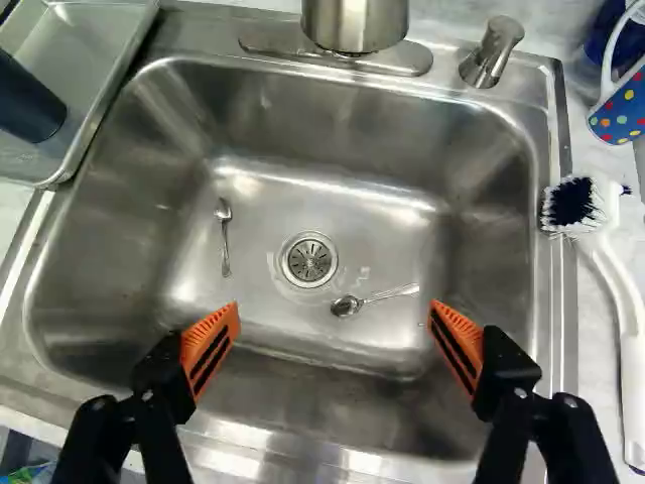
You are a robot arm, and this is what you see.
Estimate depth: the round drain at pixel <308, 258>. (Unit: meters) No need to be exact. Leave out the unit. 0.48
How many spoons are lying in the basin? There are two spoons lying in the basin.
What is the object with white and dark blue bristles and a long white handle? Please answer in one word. Brush
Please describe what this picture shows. The picture shows a stainless-steel sink containing two small metal spoons, viewed from above with orange and black gripper fingers in the foreground and a scrubbing brush on the counter to the right.
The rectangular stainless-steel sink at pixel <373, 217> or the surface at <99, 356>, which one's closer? surface at <99, 356>
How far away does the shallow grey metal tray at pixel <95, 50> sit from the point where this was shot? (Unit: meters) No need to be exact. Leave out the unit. 0.32
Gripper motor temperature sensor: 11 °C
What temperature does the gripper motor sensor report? 11 °C
